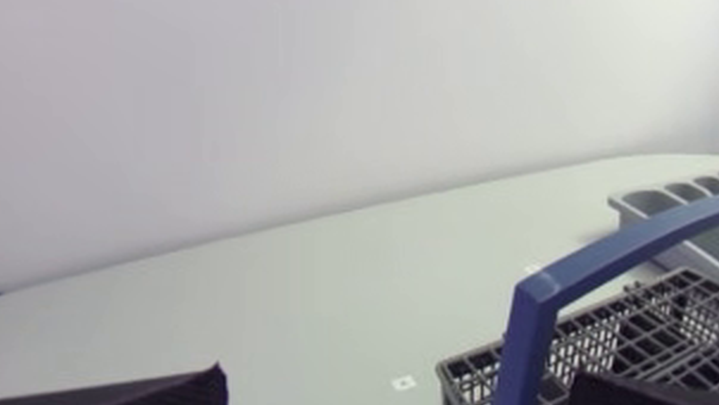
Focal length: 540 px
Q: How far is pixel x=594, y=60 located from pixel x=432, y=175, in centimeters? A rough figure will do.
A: Approximately 36 centimeters.
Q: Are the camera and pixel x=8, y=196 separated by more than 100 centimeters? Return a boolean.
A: false
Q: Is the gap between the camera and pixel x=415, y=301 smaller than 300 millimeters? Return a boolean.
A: false
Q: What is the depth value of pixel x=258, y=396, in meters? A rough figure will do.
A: It's about 0.44 meters away.
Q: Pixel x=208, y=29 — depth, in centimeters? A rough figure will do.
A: It's roughly 66 centimeters from the lens.
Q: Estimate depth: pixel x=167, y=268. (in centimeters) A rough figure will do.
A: Roughly 68 centimeters from the viewpoint.
